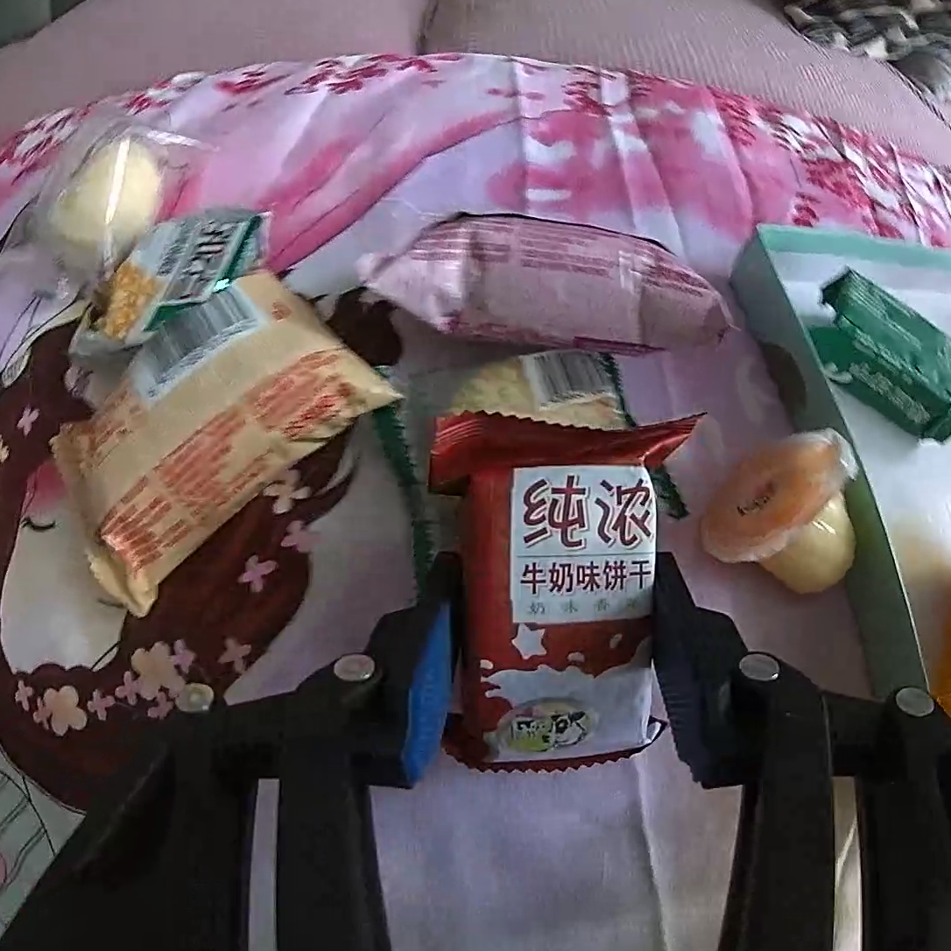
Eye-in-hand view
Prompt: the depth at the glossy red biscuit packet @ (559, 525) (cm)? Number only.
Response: 10.5

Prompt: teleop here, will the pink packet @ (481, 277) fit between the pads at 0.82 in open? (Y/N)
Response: N

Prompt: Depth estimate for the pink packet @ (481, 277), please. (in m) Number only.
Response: 0.138

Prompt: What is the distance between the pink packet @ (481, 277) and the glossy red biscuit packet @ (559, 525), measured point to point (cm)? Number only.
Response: 7.1

